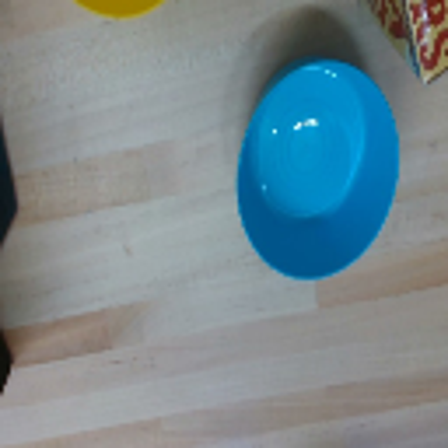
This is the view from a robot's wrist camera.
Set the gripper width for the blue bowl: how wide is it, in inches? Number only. 4.7
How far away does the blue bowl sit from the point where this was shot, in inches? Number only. 13.9
